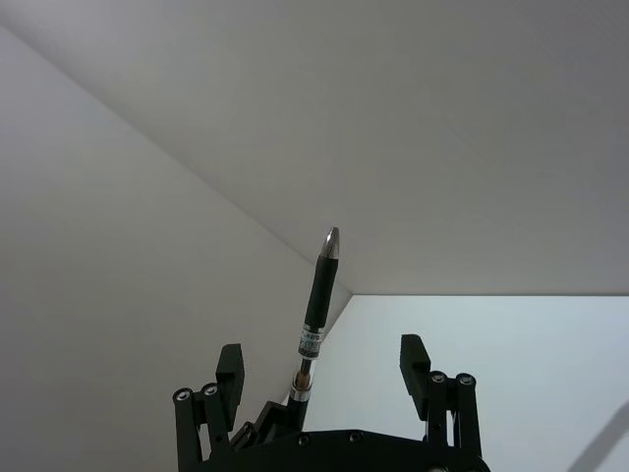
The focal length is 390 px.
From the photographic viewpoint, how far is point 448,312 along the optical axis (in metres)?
0.506

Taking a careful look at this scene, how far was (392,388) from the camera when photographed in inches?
20.09

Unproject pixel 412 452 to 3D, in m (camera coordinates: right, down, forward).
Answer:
(0.027, 0.057, 0.102)

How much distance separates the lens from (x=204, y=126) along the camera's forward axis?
0.590 meters

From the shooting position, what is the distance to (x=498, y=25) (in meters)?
0.213

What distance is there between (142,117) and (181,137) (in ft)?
0.340

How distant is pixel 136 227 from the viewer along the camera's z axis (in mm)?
806

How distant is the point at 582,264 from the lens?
33.6cm

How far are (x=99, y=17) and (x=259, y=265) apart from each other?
550 millimetres

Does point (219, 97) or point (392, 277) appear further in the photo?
point (392, 277)

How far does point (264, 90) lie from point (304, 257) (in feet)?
1.746

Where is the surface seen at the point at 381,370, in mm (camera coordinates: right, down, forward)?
(103, 196, 564)

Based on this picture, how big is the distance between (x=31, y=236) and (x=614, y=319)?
0.891 meters

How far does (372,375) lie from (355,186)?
0.288 metres

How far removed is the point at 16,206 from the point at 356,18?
764mm

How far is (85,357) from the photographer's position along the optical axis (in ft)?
2.418

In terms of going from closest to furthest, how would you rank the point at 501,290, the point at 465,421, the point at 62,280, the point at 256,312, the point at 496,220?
the point at 465,421 < the point at 496,220 < the point at 501,290 < the point at 62,280 < the point at 256,312

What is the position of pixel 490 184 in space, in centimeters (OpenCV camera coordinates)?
(15.0, -4.4, 32.3)

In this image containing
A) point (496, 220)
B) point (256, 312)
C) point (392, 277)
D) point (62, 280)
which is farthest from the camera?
point (256, 312)

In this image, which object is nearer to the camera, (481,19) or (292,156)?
(481,19)

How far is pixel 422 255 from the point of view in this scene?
499 millimetres

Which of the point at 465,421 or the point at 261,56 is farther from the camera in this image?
the point at 261,56

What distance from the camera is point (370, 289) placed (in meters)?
0.743
